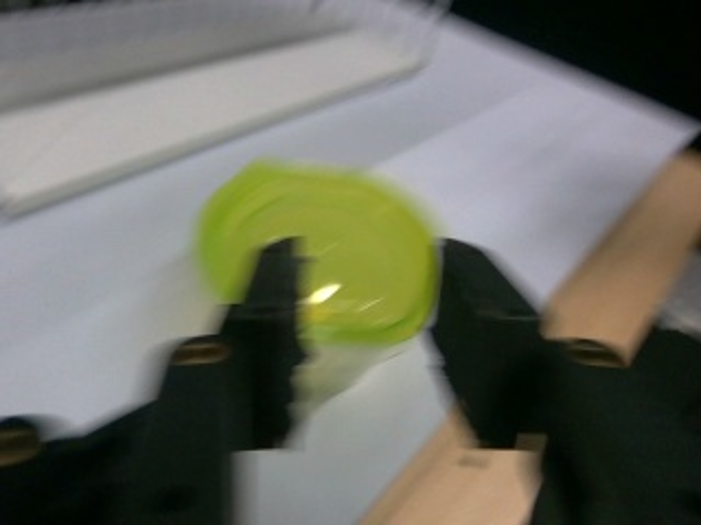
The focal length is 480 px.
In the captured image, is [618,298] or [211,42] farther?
[211,42]

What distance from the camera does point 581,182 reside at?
0.388 meters

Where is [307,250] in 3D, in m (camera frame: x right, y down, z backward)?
(-0.018, -0.005, -0.193)

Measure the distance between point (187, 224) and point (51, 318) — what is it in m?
0.089

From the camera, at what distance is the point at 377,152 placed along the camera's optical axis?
0.365 metres

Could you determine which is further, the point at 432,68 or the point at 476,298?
the point at 432,68

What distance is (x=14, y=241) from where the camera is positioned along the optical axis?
23.9 centimetres

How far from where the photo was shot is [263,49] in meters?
0.424

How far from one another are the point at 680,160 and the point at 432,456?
16.58 inches

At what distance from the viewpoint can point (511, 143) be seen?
0.414 m

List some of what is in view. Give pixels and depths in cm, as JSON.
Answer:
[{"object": "container", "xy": [320, 250], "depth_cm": 19.5}]

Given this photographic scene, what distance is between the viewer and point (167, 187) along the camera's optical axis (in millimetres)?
292

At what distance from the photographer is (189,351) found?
0.239 feet

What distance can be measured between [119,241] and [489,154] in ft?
0.945

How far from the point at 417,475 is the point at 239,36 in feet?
1.309

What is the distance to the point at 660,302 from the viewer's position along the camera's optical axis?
0.326 m

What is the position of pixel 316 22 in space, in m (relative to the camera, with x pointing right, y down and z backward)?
(-0.036, -0.249, -0.490)

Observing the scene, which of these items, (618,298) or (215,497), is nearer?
(215,497)
